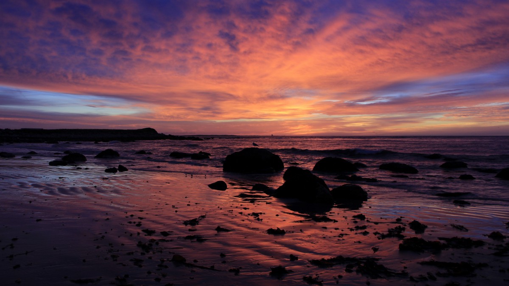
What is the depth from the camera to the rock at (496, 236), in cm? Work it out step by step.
Opposite edges: (487, 236), (505, 236)
Real size across the line of sight: about 39.6 cm
Size in the image = 505 - 487 = 18 px
Focal length: about 290 px
Depth = focal length * real size / size in the image = 290 * 39.6 / 18 = 638.0 cm
